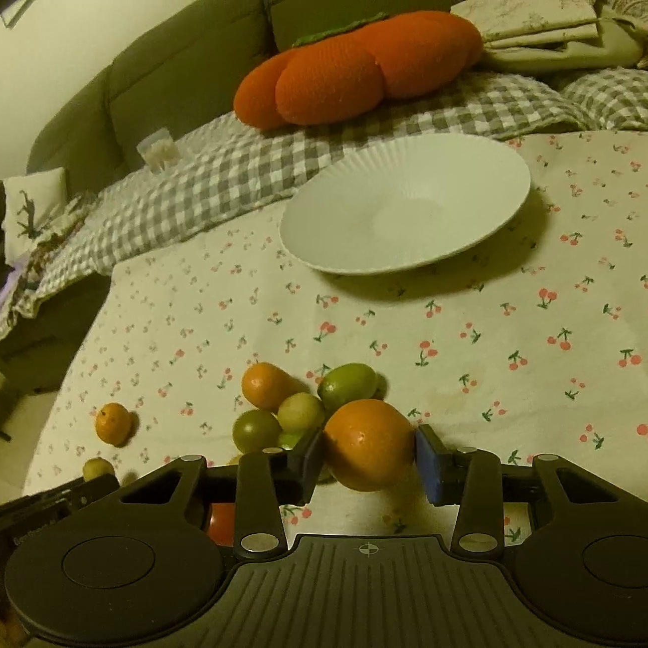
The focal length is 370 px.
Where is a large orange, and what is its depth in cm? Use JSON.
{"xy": [368, 437], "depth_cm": 12.5}
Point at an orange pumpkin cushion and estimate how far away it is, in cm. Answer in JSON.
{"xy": [334, 80], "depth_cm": 32.7}
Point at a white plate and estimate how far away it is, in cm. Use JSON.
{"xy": [404, 203], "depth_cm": 32.4}
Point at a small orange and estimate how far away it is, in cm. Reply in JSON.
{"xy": [113, 421], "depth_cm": 24.9}
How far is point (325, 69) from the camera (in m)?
0.325
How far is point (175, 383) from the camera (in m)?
0.282
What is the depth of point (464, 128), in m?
0.347
